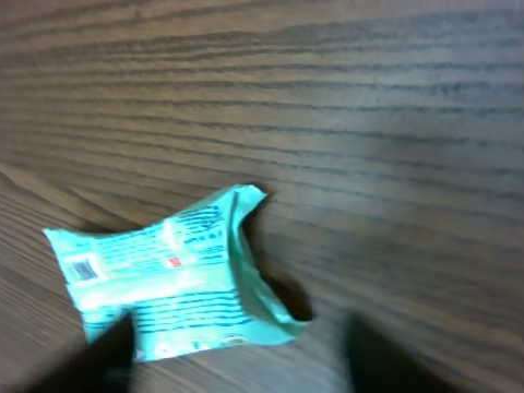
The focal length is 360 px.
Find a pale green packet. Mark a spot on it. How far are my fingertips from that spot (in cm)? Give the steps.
Where the fingertips would meet: at (238, 324), depth ≈ 9.5 cm
Pale green packet: at (170, 272), depth ≈ 15.7 cm
Forward = object depth - fingertip depth = 15.7 - 9.5 = 6.2 cm
Right of the fingertips ≈ -3.0 cm
Down from the fingertips ≈ -0.1 cm
Straight-line distance = √(forward² + right² + down²) = √(6.2² + (-3.0)² + (-0.1)²) = 6.9 cm
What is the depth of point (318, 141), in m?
0.153
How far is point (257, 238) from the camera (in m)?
0.169
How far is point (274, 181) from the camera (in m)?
0.163
